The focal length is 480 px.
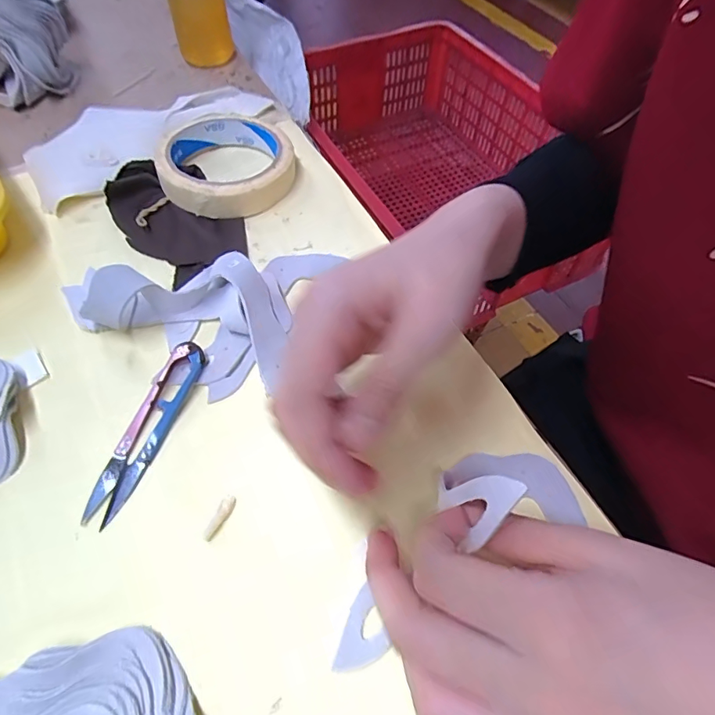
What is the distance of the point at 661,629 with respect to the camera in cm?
14.1

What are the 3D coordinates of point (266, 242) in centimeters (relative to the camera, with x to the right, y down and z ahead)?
(-6.4, -8.1, 33.7)

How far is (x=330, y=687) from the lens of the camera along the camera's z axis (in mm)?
198

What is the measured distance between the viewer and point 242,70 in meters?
0.46

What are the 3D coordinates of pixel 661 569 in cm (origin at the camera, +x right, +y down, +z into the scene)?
(10.1, 7.0, 16.0)

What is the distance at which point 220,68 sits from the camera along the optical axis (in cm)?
45.7

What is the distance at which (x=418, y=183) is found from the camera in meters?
0.99

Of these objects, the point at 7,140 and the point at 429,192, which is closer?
the point at 7,140

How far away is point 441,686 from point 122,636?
5.17 inches

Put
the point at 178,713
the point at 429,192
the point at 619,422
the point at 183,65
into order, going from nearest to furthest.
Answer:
the point at 178,713 < the point at 619,422 < the point at 183,65 < the point at 429,192

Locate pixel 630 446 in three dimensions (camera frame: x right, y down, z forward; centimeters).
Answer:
(16.9, 5.5, 29.7)

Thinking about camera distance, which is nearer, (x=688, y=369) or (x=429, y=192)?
(x=688, y=369)

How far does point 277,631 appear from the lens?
20.6cm

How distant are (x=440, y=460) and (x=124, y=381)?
178 millimetres

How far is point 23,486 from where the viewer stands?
23.7 centimetres

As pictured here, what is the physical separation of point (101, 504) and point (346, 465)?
0.446 ft

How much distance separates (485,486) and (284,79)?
0.75 metres

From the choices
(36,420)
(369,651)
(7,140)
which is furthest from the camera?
(7,140)

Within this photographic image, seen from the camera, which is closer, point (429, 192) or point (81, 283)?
point (81, 283)

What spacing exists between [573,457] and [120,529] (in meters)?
0.30

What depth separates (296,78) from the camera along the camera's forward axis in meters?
0.75

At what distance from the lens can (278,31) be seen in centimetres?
69.4

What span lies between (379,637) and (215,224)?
0.914 feet
